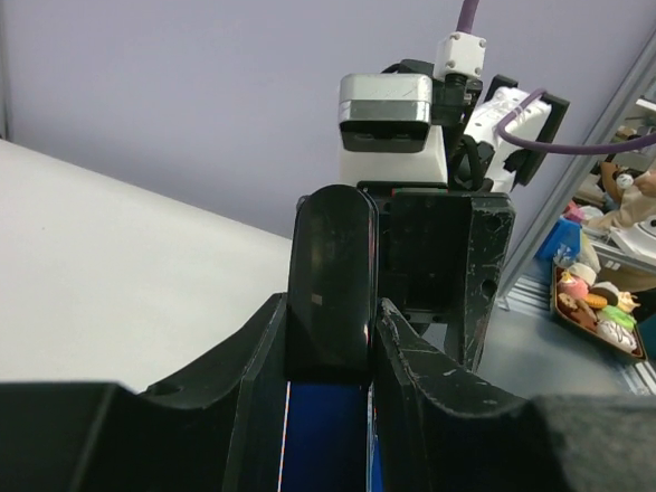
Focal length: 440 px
Estimate the true distance between the spot at x=488, y=18 and the spot at x=323, y=172. Use cm. Answer in a sentence. Taking depth into account, the spot at x=488, y=18 and the spot at x=323, y=172 are 35.9 cm apart.
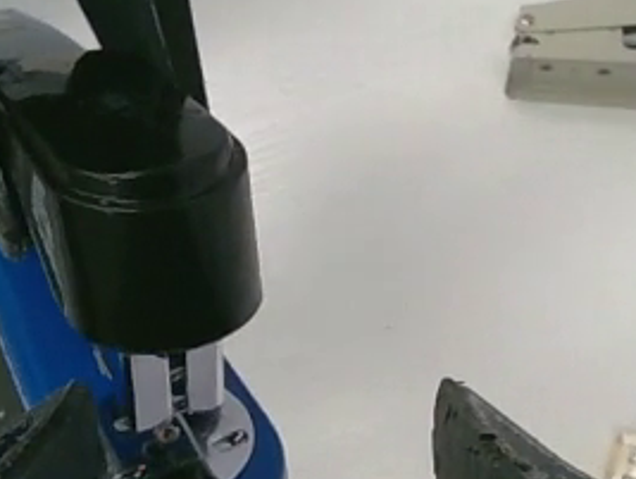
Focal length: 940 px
Estimate the true distance between the spot at x=460, y=372 and the spot at x=391, y=442. Use cm. Answer in a sentence. Taking depth into account, the spot at x=460, y=372 and the spot at x=391, y=442 are 4.1 cm apart.
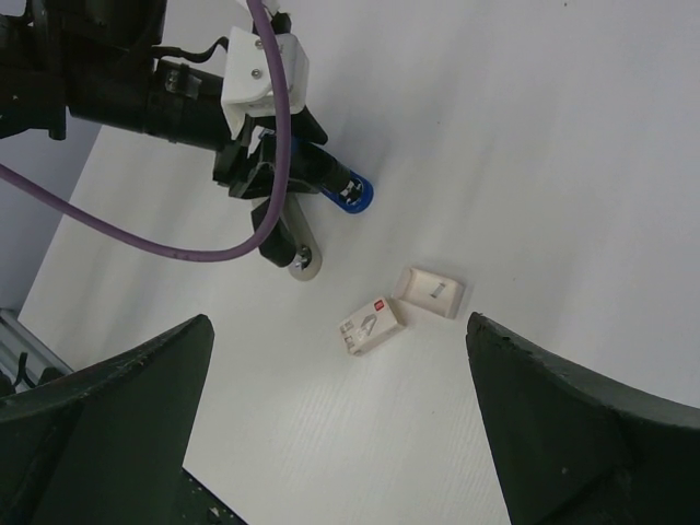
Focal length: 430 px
Estimate the true distance between the spot at x=669, y=378 and the spot at x=584, y=265. Use cm. Answer in a sentence. Taking depth into account, the spot at x=669, y=378 and the spot at x=584, y=265 are 9.0 cm apart.
